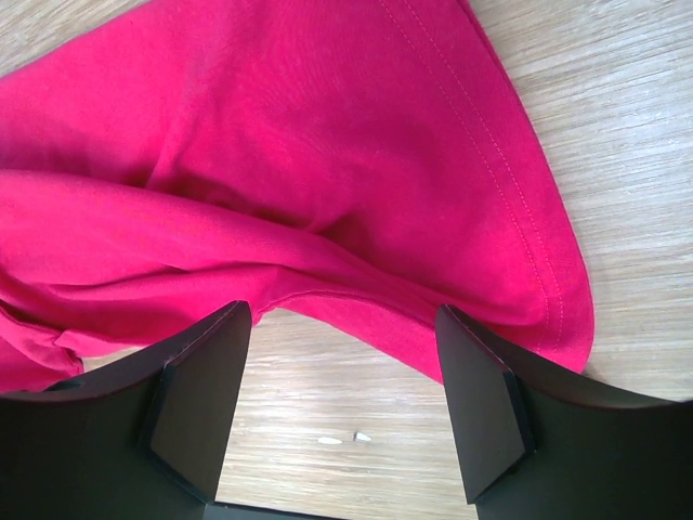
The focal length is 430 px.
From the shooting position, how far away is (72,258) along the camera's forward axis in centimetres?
25.7

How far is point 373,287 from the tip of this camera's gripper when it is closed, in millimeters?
46

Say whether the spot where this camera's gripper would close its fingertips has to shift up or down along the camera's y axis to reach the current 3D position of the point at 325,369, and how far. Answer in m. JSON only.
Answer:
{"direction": "down", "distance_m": 0.051}

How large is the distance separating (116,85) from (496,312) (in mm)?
213

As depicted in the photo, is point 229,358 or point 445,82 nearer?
point 229,358

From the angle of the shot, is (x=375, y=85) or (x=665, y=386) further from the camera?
(x=665, y=386)

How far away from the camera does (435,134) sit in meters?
0.168

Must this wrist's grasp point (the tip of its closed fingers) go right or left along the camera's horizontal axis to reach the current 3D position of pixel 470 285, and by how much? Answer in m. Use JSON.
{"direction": "right", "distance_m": 0.060}

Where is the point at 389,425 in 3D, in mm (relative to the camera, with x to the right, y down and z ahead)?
(26, 106, 271)

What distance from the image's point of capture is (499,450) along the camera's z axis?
87 mm

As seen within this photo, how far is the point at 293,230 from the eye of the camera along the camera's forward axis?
0.197 m

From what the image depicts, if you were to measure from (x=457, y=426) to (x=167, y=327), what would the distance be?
0.205m

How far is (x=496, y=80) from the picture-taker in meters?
0.153

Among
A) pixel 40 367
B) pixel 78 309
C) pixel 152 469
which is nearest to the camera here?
pixel 152 469

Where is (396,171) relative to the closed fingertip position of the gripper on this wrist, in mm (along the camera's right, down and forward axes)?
(23, -55, 30)

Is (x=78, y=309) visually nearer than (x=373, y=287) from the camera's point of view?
No

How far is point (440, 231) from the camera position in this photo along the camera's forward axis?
189 mm

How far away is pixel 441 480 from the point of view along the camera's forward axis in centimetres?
28.2

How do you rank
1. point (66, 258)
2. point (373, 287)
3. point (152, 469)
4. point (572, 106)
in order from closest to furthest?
point (152, 469), point (572, 106), point (373, 287), point (66, 258)

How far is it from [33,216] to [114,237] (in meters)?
0.058

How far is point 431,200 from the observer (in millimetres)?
182

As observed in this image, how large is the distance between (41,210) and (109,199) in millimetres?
58

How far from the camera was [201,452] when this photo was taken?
10.2 centimetres

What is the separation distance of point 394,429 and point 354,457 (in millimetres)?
49

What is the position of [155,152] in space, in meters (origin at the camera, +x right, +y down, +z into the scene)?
(-0.098, -0.055, 0.214)

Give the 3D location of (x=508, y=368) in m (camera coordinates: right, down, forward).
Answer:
(0.033, 0.022, 0.086)

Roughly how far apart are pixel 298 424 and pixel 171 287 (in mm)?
136
